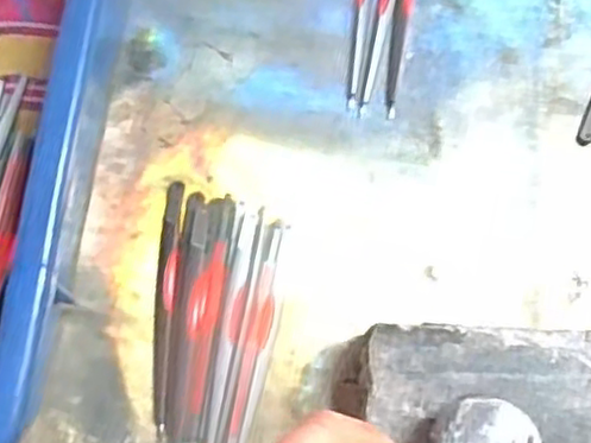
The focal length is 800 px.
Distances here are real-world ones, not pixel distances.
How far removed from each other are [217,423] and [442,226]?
0.421 feet

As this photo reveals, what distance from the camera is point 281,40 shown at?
0.380m

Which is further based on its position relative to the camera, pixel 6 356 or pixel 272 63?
pixel 272 63

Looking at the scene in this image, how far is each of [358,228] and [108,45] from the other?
0.146 meters

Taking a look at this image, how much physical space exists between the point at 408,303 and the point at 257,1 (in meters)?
0.162

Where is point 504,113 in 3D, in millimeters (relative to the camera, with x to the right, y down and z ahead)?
(98, -51, 366)

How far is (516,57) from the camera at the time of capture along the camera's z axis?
375 millimetres

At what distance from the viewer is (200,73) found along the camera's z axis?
37.4 centimetres

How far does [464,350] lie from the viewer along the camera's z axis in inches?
11.89

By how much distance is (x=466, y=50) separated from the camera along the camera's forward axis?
376 mm

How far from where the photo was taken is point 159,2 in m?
0.384

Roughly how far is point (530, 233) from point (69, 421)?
213 mm

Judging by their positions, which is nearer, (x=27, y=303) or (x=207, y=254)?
(x=27, y=303)

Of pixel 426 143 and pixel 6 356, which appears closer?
pixel 6 356

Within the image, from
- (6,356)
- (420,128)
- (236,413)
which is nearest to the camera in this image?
(6,356)

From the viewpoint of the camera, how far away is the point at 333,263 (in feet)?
1.145

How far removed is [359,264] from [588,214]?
10.6 cm

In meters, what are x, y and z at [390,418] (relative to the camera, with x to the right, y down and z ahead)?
(0.035, 0.073, 0.296)

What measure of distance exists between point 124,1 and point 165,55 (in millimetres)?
36

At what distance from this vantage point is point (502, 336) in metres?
0.304

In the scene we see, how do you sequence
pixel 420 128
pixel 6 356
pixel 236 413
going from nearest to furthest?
pixel 6 356
pixel 236 413
pixel 420 128

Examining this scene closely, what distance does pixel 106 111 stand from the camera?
1.212 feet

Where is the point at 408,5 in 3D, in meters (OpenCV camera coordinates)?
(0.055, -0.105, 0.381)
